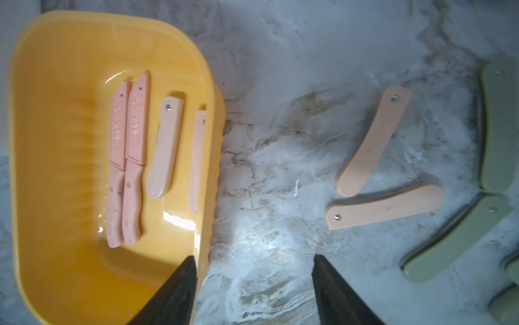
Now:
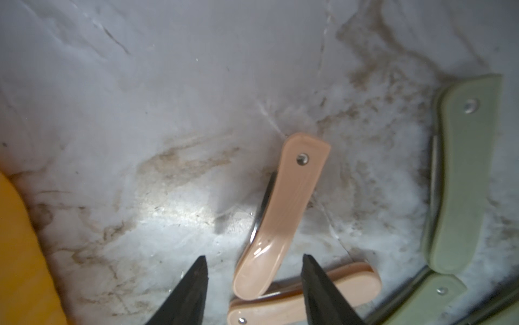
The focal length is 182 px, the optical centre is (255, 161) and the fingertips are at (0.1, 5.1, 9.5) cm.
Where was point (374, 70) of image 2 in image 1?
[438, 55]
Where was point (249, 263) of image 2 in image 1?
[350, 170]
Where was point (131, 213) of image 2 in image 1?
[278, 131]
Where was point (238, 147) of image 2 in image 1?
[352, 94]
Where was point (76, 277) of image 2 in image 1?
[228, 173]
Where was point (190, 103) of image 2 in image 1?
[330, 67]
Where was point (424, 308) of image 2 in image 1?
[479, 224]
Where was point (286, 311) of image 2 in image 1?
[372, 211]
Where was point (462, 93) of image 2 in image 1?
[493, 66]
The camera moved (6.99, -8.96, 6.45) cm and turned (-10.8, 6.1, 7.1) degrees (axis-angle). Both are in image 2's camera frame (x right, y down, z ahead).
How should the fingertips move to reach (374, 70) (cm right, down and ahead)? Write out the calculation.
Same point in image 1: (438, 55)
Lens distortion: small, but non-square pixels can throw off triangulation
Depth by eye ≈ 8.2 cm
Right of the camera ≈ 5.4 cm
Down from the camera ≈ -3.9 cm
Offset = (right, down, depth) - fingertips = (5.4, -3.9, 8.2) - (0.1, 5.1, 9.5) = (5.3, -9.0, -1.3) cm
Between the fingers? no
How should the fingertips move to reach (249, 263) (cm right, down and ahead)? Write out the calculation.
Same point in image 1: (350, 170)
Lens distortion: small
Without the rotation = (350, 170) rotated by (10.8, -6.1, -7.1) degrees = (326, 126)
Parallax in y = 126 - 263 = -137 px
Pixels from centre = 126 - 161 = -35 px
Depth = (focal length * move down - pixels from centre * move ahead) / parallax = (182 * (-8.96) - (-35) * 6.45) / (-137) = (-1630.72 - (-225.75)) / (-137) = -1404.97 / (-137) = 10.3 cm
Right of the camera ≈ -0.4 cm
Down from the camera ≈ 5.4 cm
Offset = (right, down, depth) - fingertips = (-0.4, 5.4, 10.3) - (0.1, 5.1, 9.5) = (-0.5, 0.3, 0.8) cm
Between the fingers? yes
